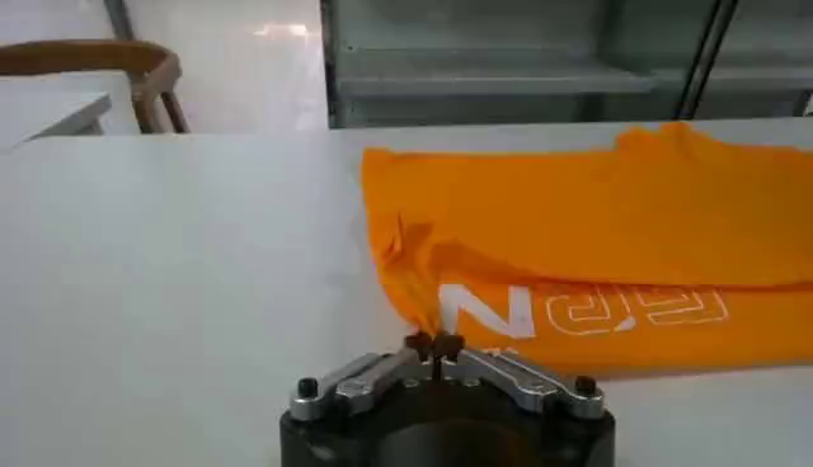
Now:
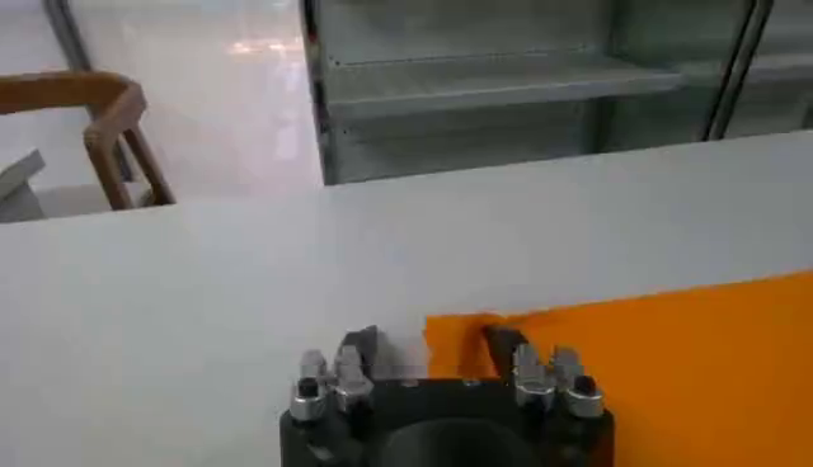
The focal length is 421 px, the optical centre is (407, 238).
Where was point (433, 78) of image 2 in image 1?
[433, 67]
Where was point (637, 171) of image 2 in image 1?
[551, 136]
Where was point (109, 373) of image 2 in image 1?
[178, 206]
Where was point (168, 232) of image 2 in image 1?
[209, 147]
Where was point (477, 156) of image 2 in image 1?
hidden
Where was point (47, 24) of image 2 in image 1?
out of view
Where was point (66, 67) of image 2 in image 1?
[115, 39]
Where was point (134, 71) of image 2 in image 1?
[172, 47]
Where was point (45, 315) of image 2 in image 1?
[135, 180]
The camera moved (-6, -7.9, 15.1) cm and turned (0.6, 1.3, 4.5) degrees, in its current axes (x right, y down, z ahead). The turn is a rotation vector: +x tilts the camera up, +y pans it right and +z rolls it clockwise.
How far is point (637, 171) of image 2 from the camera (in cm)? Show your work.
Same point in image 1: (551, 136)
Lens distortion: small
With the camera's turn undone = (551, 136) rotated by (-0.6, -1.3, -4.5) degrees = (532, 131)
Disparity in x = 532 - 637 = -105 px
Pixels from centre = 532 - 407 = 125 px
Depth = (focal length * move right - pixels from centre * move ahead) / disparity = (421 * (-6) - 125 * 15.1) / (-105) = (-2526 - 1887.5) / (-105) = -4413.5 / (-105) = 42.0 cm
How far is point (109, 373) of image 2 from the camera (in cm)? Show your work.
Same point in image 1: (178, 206)
Lens distortion: small
With the camera's turn undone = (178, 206) rotated by (-0.6, -1.3, -4.5) degrees = (164, 229)
Disparity in y = 229 - 373 = -144 px
Pixels from centre = 229 - 238 = -9 px
Depth = (focal length * move down - pixels from centre * move ahead) / disparity = (421 * (-7.9) - (-9) * 15.1) / (-144) = (-3325.9 - (-135.9)) / (-144) = -3190 / (-144) = 22.2 cm
